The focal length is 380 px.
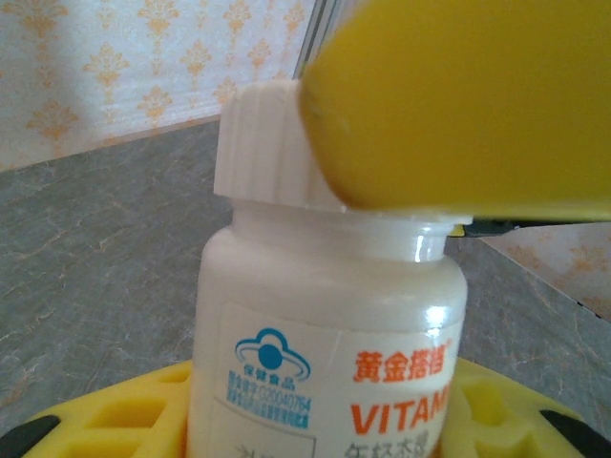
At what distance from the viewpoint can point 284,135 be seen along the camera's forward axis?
0.174 feet

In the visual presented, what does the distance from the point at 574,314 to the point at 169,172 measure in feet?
2.04

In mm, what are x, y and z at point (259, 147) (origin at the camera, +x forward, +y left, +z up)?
(56, 6, 12)

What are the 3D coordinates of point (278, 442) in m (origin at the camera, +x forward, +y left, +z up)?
(0.055, 0.003, -0.031)

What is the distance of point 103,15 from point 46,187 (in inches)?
8.19

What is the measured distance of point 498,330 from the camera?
18.86 inches

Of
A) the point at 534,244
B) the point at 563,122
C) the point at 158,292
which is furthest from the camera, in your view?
the point at 534,244

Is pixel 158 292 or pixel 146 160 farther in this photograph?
pixel 146 160

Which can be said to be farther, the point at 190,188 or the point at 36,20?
the point at 190,188

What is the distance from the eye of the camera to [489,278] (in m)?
0.56

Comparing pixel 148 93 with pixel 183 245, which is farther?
pixel 148 93

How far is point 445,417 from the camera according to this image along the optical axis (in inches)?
2.53

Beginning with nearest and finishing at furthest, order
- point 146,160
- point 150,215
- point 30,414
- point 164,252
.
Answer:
point 30,414
point 164,252
point 150,215
point 146,160

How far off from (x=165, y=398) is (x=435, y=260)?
55 millimetres

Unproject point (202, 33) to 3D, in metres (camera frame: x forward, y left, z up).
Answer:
(0.549, 0.144, 0.289)

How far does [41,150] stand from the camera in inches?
18.00

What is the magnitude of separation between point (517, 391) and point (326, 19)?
765 millimetres

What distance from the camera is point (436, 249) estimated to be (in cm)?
6.0

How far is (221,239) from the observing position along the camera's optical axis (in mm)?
62

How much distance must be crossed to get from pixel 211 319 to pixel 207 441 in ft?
0.07

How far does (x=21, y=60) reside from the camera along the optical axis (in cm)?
39.2

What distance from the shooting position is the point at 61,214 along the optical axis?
1.317ft

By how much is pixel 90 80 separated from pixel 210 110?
8.71 inches
